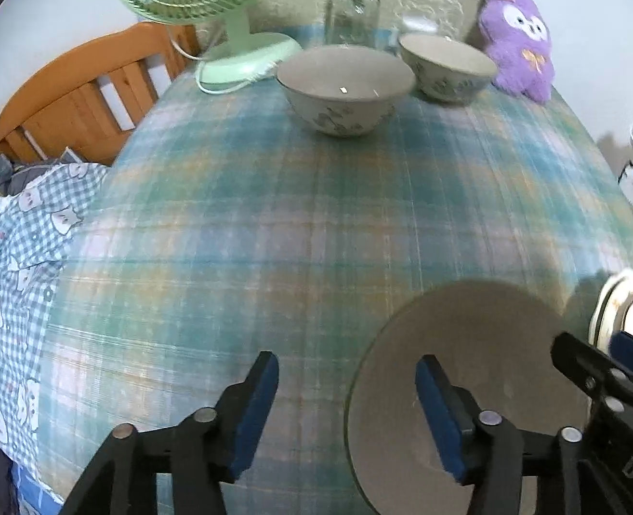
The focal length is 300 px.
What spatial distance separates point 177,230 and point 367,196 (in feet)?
0.539

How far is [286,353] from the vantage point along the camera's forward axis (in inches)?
7.25

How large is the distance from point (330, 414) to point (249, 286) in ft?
0.340

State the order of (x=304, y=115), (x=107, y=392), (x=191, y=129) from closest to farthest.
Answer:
(x=107, y=392) → (x=304, y=115) → (x=191, y=129)

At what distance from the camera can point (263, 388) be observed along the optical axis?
0.091 m

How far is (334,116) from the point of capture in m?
0.221

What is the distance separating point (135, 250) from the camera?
0.751ft

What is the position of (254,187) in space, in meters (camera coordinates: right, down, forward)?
(-0.055, -0.062, 0.252)

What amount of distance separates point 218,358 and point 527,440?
0.592 feet

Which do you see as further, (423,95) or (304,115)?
(423,95)

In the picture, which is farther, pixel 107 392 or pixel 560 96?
pixel 560 96

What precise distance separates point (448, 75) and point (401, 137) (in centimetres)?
9.1

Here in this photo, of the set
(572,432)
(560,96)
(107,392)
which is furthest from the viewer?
(560,96)

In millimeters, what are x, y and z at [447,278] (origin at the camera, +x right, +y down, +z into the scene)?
(96, 15, 203)

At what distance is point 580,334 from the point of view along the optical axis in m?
0.170

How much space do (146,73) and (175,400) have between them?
670mm

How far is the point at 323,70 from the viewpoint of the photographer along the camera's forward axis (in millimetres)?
262

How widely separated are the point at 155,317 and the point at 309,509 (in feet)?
0.569

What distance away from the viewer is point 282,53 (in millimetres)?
366

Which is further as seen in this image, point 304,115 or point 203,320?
point 304,115

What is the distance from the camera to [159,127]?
31.7 centimetres

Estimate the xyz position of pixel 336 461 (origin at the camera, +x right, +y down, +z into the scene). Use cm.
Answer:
(1.0, 12.3, 14.9)

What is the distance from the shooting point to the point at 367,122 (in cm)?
23.1
